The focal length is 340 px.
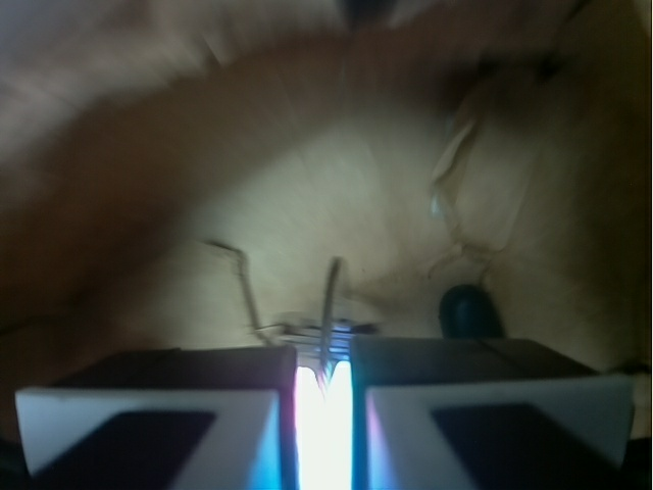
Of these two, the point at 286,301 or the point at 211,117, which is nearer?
the point at 211,117

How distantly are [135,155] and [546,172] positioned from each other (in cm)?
17.0

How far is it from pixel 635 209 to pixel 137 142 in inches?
8.10

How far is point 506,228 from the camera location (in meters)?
0.146

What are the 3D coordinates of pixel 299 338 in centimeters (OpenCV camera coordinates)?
(-0.5, 4.2, 16.1)

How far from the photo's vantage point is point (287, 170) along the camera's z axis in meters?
0.159

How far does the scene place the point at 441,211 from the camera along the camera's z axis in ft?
0.496

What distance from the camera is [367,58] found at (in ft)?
0.455

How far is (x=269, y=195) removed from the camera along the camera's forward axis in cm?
16.1

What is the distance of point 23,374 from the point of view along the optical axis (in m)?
0.132

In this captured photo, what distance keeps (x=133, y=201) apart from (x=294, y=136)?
0.257 ft

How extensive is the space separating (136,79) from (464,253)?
140mm

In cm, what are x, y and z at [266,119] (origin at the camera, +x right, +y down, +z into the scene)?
(-1.9, -5.6, 14.5)

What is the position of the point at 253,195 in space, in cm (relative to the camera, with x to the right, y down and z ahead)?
(-2.7, -2.6, 16.2)

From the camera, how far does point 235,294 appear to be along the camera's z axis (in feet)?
0.540

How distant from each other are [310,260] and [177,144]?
77mm

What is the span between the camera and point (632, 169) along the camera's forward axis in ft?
0.424

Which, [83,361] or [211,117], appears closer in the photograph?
[211,117]

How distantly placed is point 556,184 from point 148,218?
18.7 cm

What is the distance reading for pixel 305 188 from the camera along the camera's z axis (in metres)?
0.159
